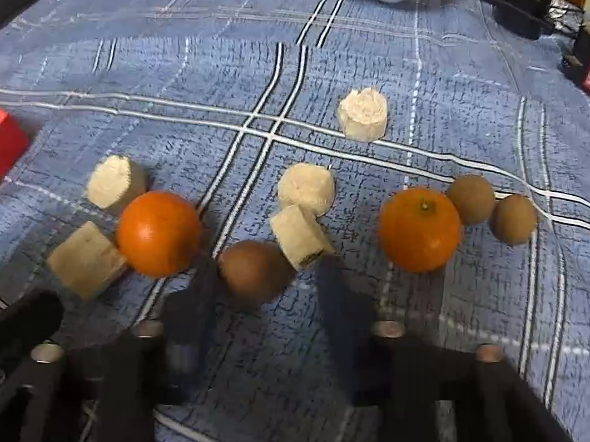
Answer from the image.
[INFO] the white fruit chunk seen at column 361, row 111 z-depth: 16.0 cm
[INFO] grip width for the white fruit chunk seen at column 361, row 111: 2.5 cm
[INFO] measured depth of the round brown fruit seen at column 472, row 196: 12.3 cm
